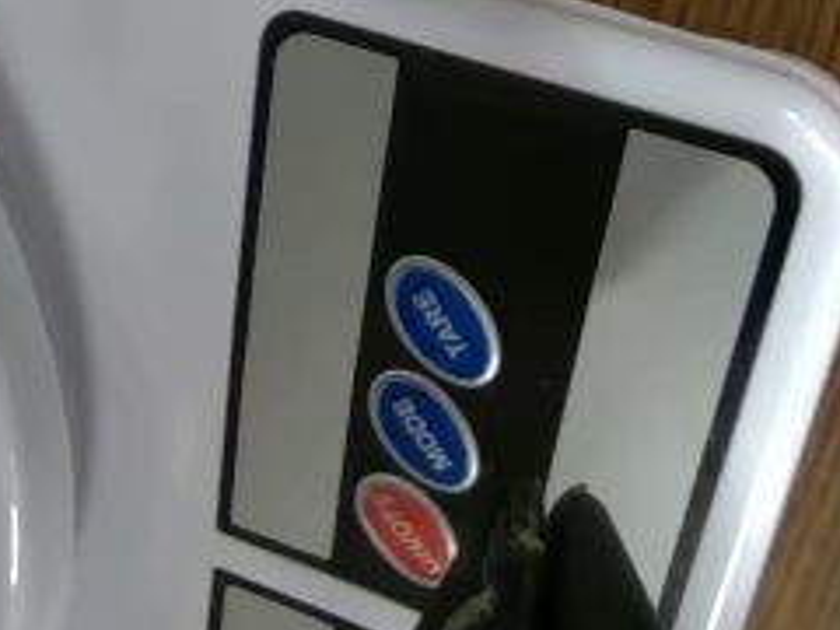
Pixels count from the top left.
Prompt: Give the depth of the white digital scale @ (302, 239) relative to the camera. No need to be exact.
Response: Roughly 5 inches.

